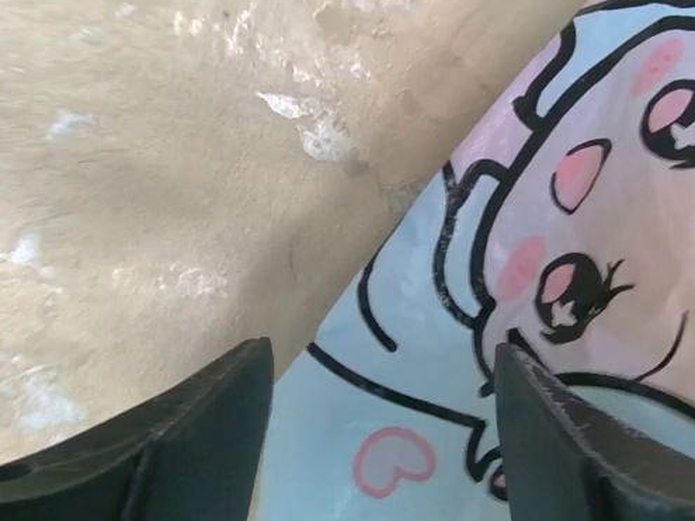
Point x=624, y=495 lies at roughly 0.061 metres from the camera.
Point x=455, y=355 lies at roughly 0.178 metres from the camera.
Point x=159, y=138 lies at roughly 0.180 metres from the camera.
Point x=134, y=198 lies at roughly 0.183 metres from the camera.
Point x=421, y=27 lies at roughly 0.193 metres from the camera.
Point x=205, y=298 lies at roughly 0.202 metres from the camera.
